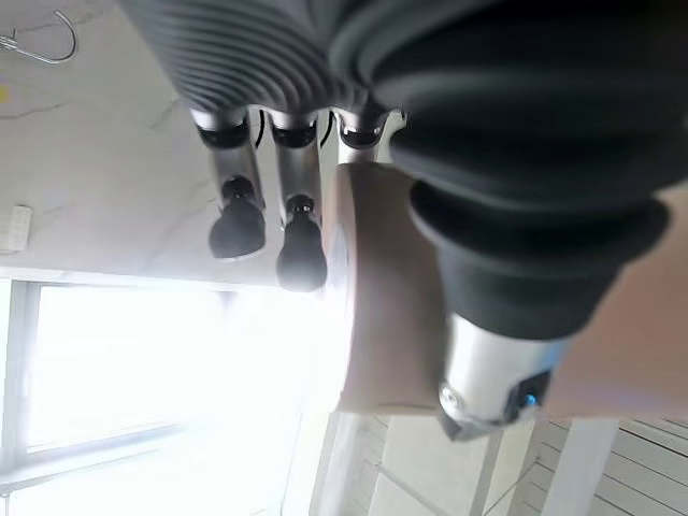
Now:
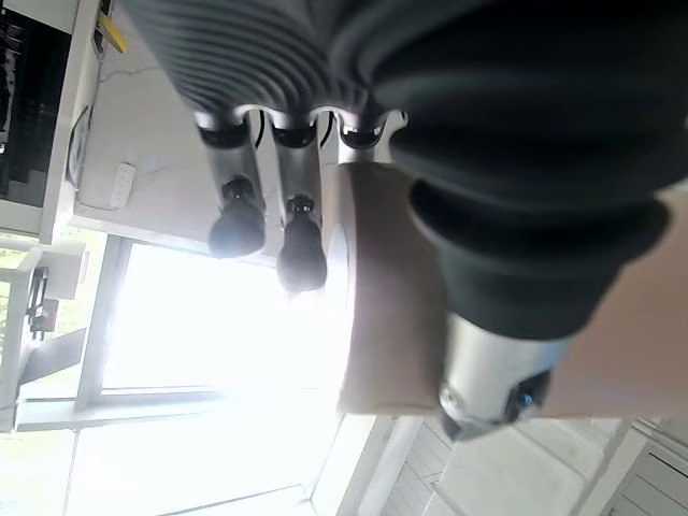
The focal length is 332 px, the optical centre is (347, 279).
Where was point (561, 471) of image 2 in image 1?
hidden
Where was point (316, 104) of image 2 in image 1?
on the gripper
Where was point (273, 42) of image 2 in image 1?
on the gripper
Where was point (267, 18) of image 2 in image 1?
on the gripper
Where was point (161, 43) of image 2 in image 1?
on the gripper
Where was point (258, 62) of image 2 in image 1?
on the gripper
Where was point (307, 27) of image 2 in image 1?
on the gripper
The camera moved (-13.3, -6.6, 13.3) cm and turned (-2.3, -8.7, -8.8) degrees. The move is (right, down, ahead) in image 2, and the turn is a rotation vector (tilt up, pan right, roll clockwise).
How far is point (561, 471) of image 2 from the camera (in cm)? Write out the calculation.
Same point in image 1: hidden, so can't triangulate
Estimated depth ≈ 127.8 cm
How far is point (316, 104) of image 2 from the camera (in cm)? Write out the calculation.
Same point in image 1: it moves with the camera, so can't triangulate
Estimated depth ≈ 8.6 cm
